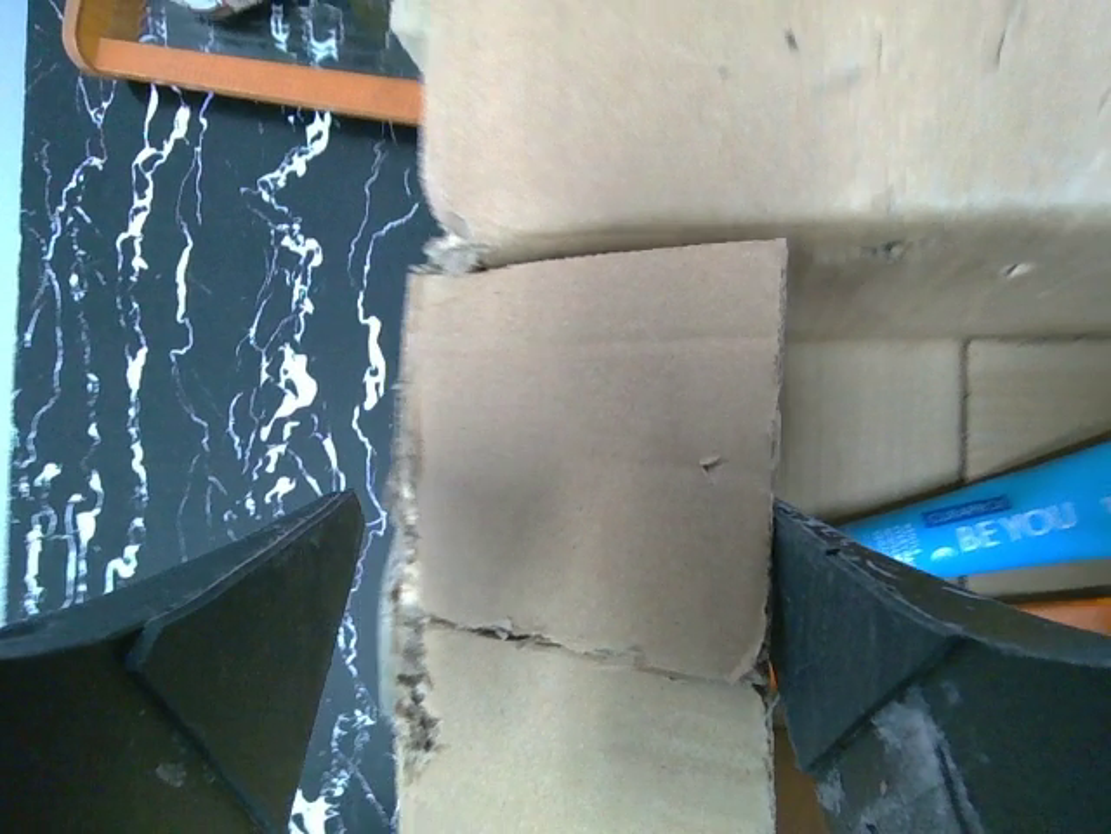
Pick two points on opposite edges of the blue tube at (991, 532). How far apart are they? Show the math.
Physical span ~ 3.4 cm
Edges: (976, 484), (1003, 568)
Apparent span = sqrt((1003 - 976)**2 + (568 - 484)**2) = 88 px
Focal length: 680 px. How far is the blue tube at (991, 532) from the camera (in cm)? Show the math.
Distance from the camera = focal length * physical span / apparent span = 680 * 3.4 / 88 = 26.3 cm
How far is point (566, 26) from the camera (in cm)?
13.8
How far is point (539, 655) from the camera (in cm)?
14.9
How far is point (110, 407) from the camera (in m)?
0.442
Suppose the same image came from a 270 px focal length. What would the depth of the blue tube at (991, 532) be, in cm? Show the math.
Distance from the camera = focal length * physical span / apparent span = 270 * 3.4 / 88 = 10.4 cm
